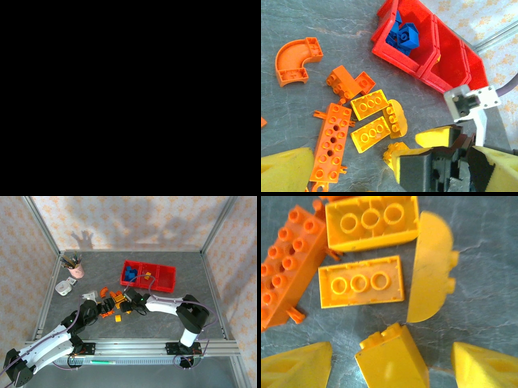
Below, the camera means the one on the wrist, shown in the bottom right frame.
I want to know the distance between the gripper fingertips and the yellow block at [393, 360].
Around 0.006 m to the yellow block at [393, 360].
